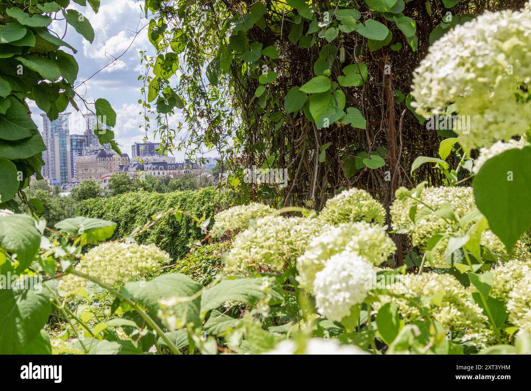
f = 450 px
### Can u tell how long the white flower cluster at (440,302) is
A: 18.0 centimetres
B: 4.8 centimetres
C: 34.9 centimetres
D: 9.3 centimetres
A

